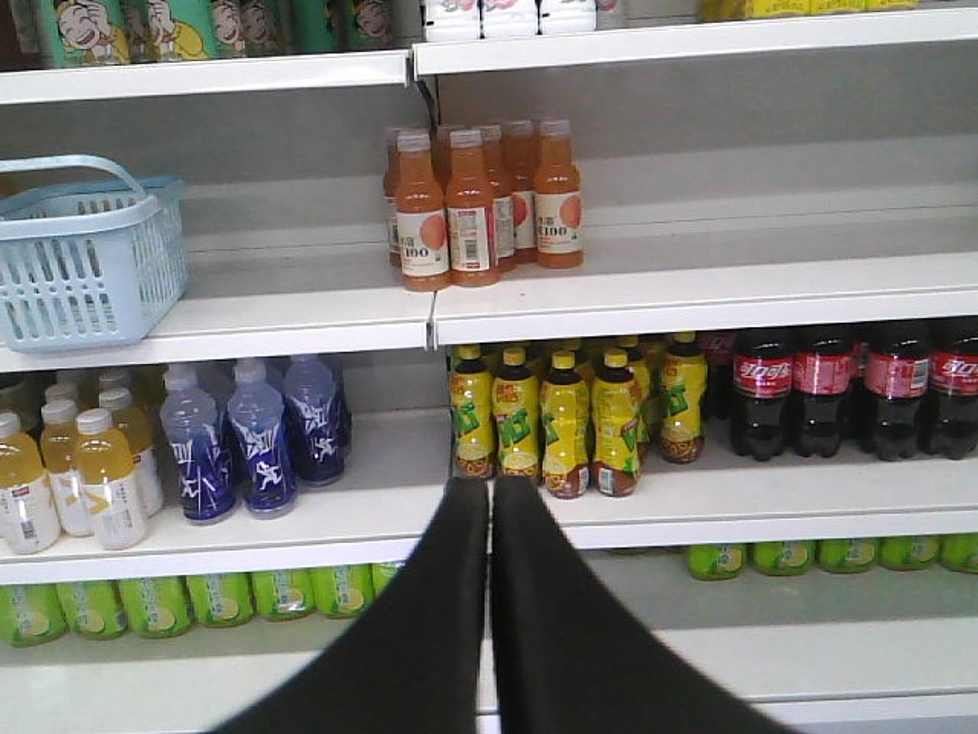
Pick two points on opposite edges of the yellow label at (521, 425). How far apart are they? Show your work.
Real size ≈ 5.5 cm
Edges: (497, 425), (537, 425)
Size in pixels = 537 − 497 = 40 px
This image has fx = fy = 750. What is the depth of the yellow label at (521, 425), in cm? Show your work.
Distance = focal length × real size ÷ size in pixels = 750 × 5.5 ÷ 40 = 103.1 cm
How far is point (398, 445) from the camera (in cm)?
121.8
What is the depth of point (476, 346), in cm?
104.3
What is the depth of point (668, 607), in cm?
119.4
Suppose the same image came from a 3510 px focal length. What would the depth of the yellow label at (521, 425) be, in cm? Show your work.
Distance = focal length × real size ÷ size in pixels = 3510 × 5.5 ÷ 40 = 482.6 cm
